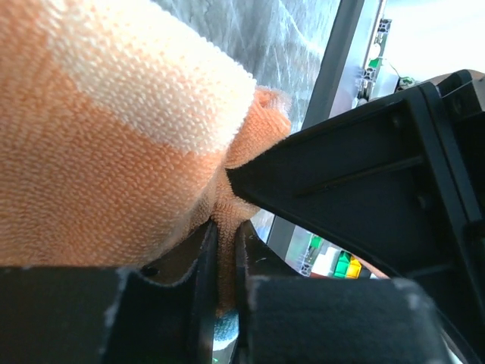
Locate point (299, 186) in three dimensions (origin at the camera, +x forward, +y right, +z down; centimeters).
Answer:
(11.9, 2.3, 0.1)

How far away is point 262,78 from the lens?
0.166 meters

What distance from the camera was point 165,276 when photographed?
71mm

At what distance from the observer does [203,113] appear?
0.078 metres

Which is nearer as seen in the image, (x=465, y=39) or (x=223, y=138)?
(x=223, y=138)

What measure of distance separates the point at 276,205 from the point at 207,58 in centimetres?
6.5

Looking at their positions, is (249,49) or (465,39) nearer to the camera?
(249,49)

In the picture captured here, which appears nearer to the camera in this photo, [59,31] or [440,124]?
[59,31]

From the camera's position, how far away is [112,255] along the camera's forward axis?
80 millimetres

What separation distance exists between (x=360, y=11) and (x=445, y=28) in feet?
3.691

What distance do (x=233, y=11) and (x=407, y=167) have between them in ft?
0.293

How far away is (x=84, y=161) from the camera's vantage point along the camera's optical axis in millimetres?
67

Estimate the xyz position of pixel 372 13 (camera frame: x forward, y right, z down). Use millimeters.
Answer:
(527, 237, -307)

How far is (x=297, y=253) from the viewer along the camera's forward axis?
573 mm

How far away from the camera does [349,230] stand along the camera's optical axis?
115mm

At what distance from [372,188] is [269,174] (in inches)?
1.55

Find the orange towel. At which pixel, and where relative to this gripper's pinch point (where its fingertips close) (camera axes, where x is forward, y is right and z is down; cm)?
(113, 152), offset (-8.0, -2.4, -2.5)

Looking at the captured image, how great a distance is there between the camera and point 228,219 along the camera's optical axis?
0.124m
